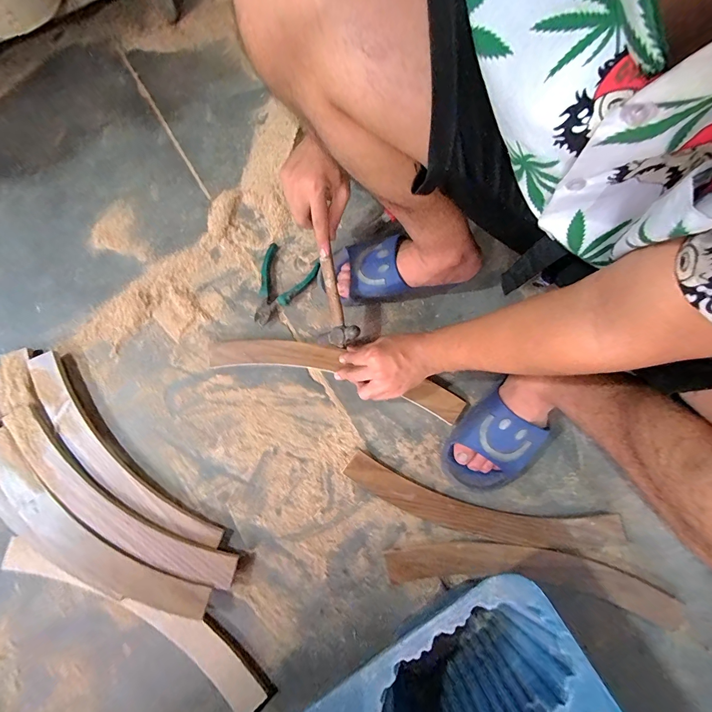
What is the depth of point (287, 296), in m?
0.609
